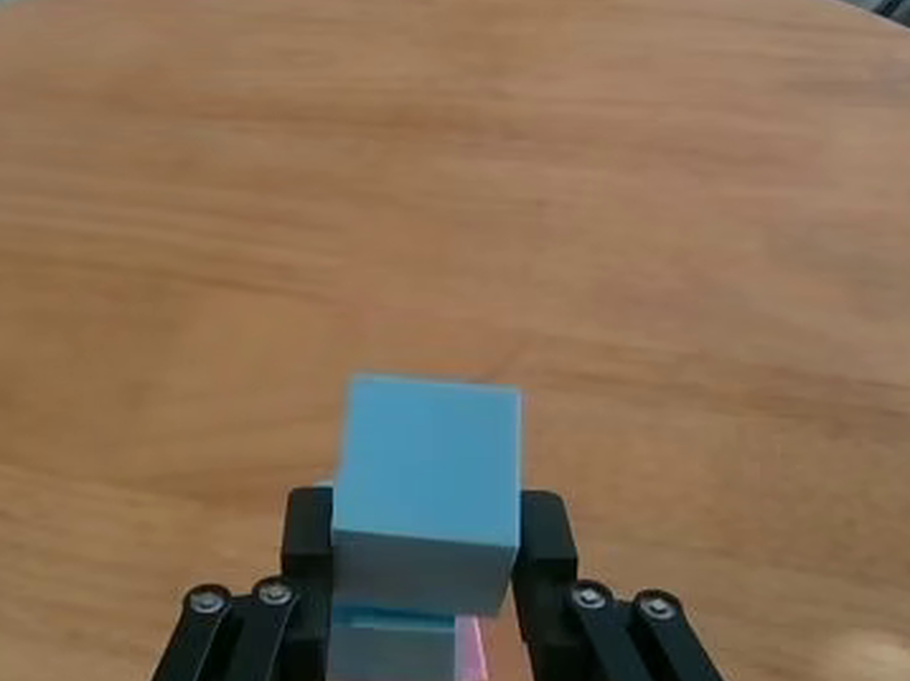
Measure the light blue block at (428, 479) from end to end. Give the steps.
Actual size ≈ 4.0 cm
Endpoints: (419, 611), (436, 383)
Size in pixels = sqrt((436 - 419)^2 + (611 - 383)^2) = 229 px
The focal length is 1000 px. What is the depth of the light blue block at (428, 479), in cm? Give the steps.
Distance from the camera = focal length * actual size / size in pixels = 1000 * 4.0 / 229 = 17.5 cm
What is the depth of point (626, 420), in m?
0.28
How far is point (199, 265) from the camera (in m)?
0.33
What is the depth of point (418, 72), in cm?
39.3
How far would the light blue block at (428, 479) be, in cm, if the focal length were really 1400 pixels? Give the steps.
Distance from the camera = focal length * actual size / size in pixels = 1400 * 4.0 / 229 = 24.5 cm
